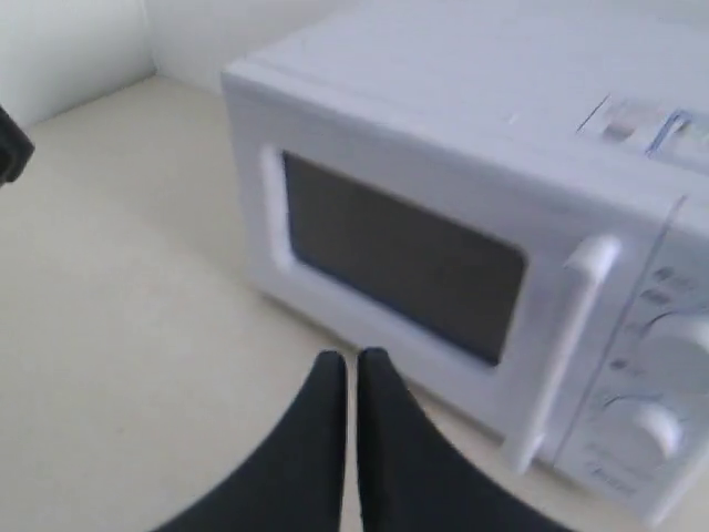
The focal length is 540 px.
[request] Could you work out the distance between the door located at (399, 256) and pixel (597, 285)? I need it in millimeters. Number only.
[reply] 169
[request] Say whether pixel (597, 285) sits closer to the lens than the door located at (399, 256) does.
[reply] Yes.
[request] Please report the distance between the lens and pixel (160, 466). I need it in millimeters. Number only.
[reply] 466
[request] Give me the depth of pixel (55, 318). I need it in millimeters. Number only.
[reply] 592
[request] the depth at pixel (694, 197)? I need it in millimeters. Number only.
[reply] 308
